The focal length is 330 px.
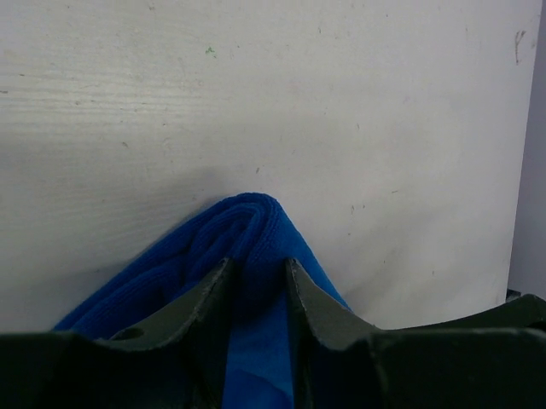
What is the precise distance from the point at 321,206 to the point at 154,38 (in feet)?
0.487

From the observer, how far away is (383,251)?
12.13 inches

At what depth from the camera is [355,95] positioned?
0.822 feet

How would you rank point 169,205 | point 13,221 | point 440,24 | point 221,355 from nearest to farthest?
point 221,355, point 13,221, point 169,205, point 440,24

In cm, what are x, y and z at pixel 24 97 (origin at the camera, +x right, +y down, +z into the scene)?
(-9.7, -4.2, 12.5)

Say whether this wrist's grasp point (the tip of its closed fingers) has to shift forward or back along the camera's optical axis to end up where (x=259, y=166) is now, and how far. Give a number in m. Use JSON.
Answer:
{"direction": "forward", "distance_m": 0.054}

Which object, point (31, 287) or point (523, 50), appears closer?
point (31, 287)

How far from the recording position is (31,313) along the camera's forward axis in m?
0.136

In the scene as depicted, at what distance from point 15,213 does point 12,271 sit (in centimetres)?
2.3

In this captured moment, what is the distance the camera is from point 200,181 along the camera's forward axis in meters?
0.178

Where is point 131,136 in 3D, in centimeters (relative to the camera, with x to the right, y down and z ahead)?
(-6.8, -3.3, 15.2)

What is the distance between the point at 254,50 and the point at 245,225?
10.3 cm

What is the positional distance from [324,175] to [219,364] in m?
0.162

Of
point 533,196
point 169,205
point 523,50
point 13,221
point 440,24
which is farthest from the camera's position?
point 533,196

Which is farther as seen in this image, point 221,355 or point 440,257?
point 440,257

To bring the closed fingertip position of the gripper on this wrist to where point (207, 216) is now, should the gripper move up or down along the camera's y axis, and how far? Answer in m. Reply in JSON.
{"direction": "up", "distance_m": 0.020}

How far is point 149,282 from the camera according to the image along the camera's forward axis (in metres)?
0.148

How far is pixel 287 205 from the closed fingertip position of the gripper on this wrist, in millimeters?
78

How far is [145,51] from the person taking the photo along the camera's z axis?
151 mm

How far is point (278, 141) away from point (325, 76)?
6.1 cm

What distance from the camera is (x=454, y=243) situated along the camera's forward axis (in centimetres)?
41.4

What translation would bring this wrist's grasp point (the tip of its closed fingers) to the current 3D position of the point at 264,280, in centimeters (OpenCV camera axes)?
(0.2, 0.8, -0.4)

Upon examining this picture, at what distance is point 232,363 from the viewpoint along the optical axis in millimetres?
154

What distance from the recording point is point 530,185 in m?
0.596

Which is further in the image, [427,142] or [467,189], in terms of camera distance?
[467,189]

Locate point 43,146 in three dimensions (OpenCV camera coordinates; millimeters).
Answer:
(-94, -24, 131)

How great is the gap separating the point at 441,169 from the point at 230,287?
1.032 ft
